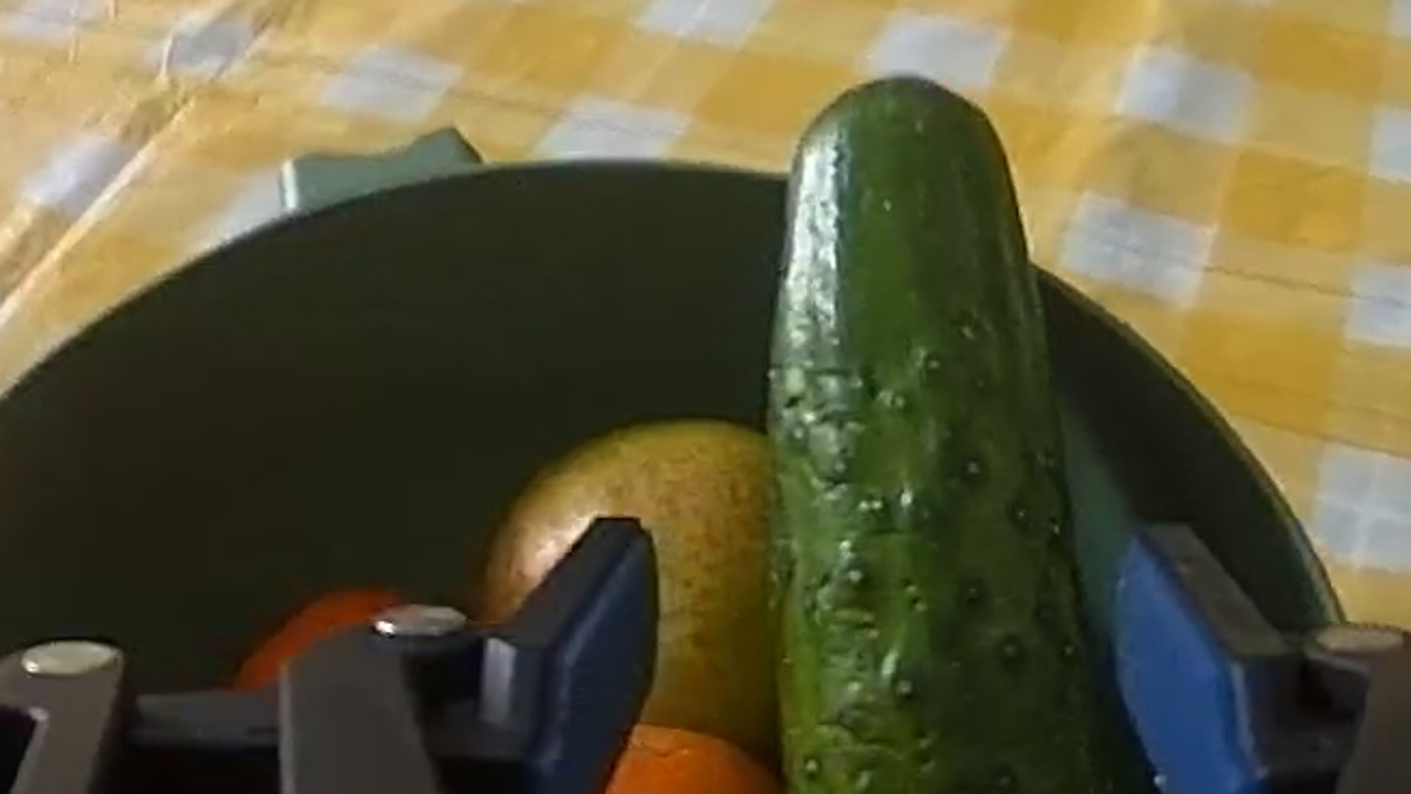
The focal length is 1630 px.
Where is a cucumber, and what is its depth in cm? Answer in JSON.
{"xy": [946, 762], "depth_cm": 16.5}
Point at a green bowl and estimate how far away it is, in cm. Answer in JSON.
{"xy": [335, 402], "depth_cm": 24.3}
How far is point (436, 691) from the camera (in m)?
0.091
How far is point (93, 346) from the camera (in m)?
0.219
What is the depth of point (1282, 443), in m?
0.307
